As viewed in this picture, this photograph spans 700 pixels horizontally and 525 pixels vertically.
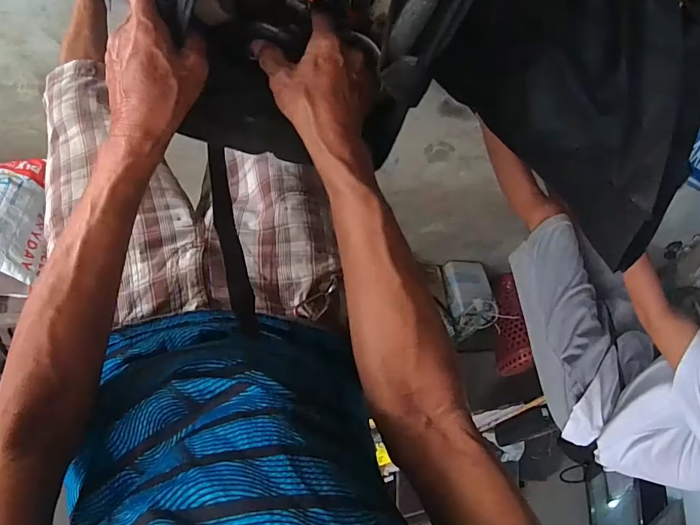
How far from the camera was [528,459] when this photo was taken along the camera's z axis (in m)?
2.43

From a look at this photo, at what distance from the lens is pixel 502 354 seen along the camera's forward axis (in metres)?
2.42

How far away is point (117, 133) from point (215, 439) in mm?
225

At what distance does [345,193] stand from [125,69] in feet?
0.62

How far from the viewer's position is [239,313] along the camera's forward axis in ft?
1.29

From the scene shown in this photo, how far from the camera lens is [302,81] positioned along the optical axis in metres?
0.34

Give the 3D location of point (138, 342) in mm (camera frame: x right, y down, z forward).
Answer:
(-187, 74, 378)

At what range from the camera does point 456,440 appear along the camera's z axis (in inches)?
12.50

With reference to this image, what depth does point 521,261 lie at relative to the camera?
106.6 centimetres

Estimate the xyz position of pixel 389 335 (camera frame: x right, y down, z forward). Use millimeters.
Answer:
(31, 54, 344)

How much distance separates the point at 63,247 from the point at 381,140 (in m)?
0.28

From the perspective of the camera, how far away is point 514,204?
1.08 m

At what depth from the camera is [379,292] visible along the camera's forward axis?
346mm

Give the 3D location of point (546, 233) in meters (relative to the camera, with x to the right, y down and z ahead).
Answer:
(0.465, -0.063, 1.012)

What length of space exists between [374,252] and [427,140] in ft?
3.79

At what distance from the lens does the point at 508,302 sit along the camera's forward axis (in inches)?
94.65
